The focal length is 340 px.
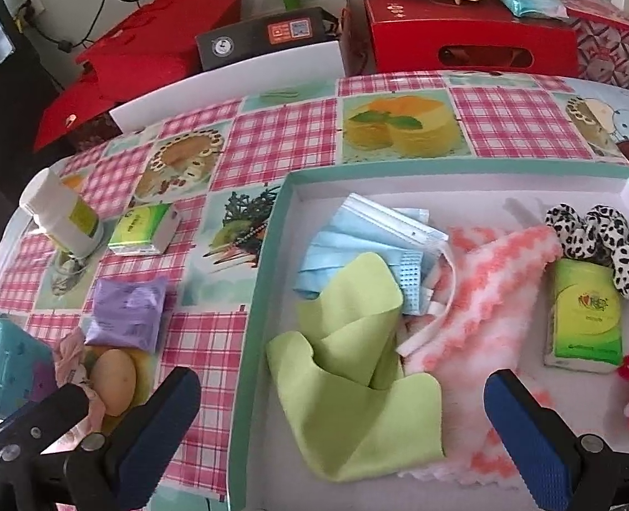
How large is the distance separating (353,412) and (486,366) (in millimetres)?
69

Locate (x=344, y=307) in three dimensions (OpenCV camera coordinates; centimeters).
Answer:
(1.6, 2.8, 18.3)

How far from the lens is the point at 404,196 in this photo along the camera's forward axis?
0.249m

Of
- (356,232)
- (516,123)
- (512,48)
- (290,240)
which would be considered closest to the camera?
(356,232)

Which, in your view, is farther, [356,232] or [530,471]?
[356,232]

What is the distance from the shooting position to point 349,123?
1.049 ft

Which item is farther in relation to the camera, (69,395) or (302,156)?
(302,156)

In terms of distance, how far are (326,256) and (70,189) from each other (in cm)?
28.8

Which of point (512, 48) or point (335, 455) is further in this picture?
point (512, 48)

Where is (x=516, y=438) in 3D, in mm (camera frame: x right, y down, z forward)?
(56, 51, 73)

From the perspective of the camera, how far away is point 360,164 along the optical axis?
9.41 inches

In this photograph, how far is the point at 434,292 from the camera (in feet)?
0.524

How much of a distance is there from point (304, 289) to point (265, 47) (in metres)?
0.370

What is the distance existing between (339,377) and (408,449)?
0.156ft

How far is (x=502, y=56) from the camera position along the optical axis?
1.251 ft

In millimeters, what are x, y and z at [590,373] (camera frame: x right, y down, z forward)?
(160, 68, 141)

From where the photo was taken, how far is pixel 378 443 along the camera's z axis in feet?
0.470

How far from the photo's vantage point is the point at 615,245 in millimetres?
137

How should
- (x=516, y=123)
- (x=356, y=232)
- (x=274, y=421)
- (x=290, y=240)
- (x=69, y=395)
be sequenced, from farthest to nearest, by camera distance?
1. (x=516, y=123)
2. (x=290, y=240)
3. (x=356, y=232)
4. (x=274, y=421)
5. (x=69, y=395)

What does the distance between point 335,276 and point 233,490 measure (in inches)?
5.12

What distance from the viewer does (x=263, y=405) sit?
18.2 cm

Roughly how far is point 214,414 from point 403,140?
0.880 ft

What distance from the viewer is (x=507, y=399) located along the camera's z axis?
81 millimetres
